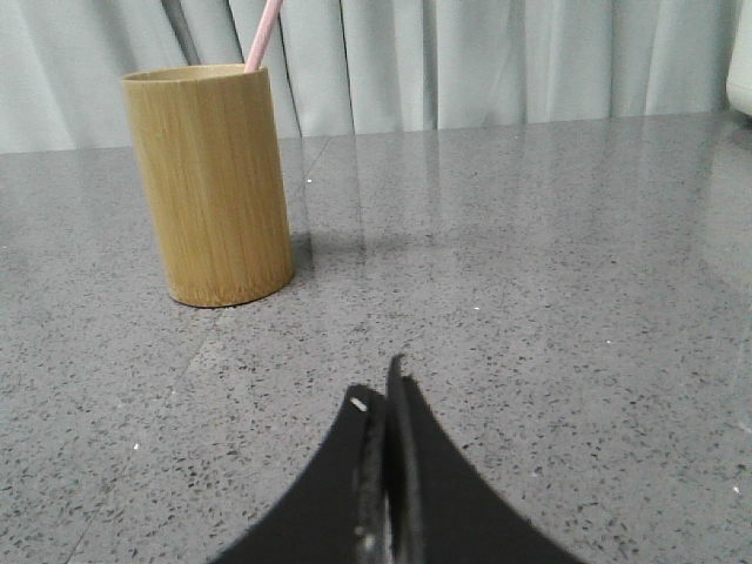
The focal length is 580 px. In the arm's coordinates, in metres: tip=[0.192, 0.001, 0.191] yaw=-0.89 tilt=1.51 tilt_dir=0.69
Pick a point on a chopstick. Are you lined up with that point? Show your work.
Chopstick: pixel (264, 33)
Spot straight below the gripper: below the picture
Gap right in the picture ≈ -0.055 m
Gap up in the picture ≈ 0.244 m
Picture right, in the arm's axes = (cos(yaw), sin(yaw)) = (cos(-0.89), sin(-0.89)) = (0.629, -0.777)
Picture up, in the arm's axes = (-sin(yaw), cos(yaw)) = (0.777, 0.629)
Move = gap right × picture right + gap up × picture up = -0.055 × (0.629, -0.777) + 0.244 × (0.777, 0.629) = (0.155, 0.196) m
New position = tip + move = (0.192, 0.001) + (0.155, 0.196) = (0.347, 0.197) m
Length of the move = √(0.155² + 0.196²) = 0.250 m
Lined up (within 0.02 m)? 0.250 ≥ 0.02, so no
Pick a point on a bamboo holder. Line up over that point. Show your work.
Bamboo holder: pixel (212, 186)
Spot straight below the gripper: below the picture
Gap right in the picture ≈ -0.093 m
Gap up in the picture ≈ 0.213 m
Picture right, in the arm's axes = (cos(yaw), sin(yaw)) = (cos(-0.89), sin(-0.89)) = (0.629, -0.777)
Picture up, in the arm's axes = (-sin(yaw), cos(yaw)) = (0.777, 0.629)
Move = gap right × picture right + gap up × picture up = -0.093 × (0.629, -0.777) + 0.213 × (0.777, 0.629) = (0.107, 0.206) m
New position = tip + move = (0.192, 0.001) + (0.107, 0.206) = (0.299, 0.207) m
Length of the move = √(0.107² + 0.206²) = 0.232 m
Lined up before the move (within 0.02 m)? 0.232 ≥ 0.02, so no
